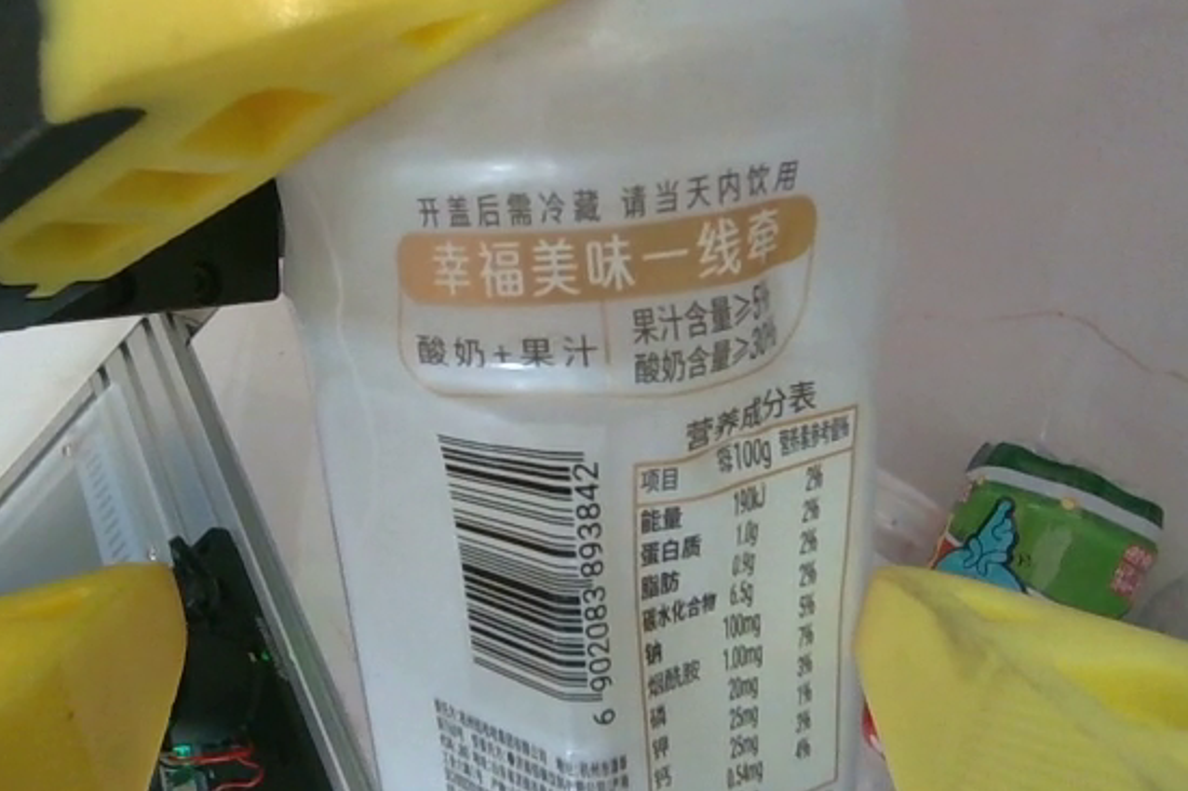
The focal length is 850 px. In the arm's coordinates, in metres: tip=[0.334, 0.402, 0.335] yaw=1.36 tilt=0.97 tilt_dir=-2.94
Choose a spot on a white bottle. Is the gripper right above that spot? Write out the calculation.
White bottle: pixel (625, 433)
Going straight down, the gripper lands at: (522, 606)
Offset right in the picture ≈ 0.022 m
Offset up in the picture ≈ 0.013 m
Picture right, in the arm's axes = (cos(yaw), sin(yaw)) = (cos(1.36), sin(1.36)) = (0.209, 0.978)
Picture up, in the arm's axes = (-sin(yaw), cos(yaw)) = (-0.978, 0.209)
Move = offset right · picture right + offset up · picture up = 0.022 · (0.209, 0.978) + 0.013 · (-0.978, 0.209) = (-0.008, 0.024) m
Goal = tip + move = (0.334, 0.402) + (-0.008, 0.024) = (0.326, 0.426) m
Length of the move = √((-0.008)² + 0.024²) = 0.025 m
Lined up (within 0.02 m)? 0.025 ≥ 0.02, so no
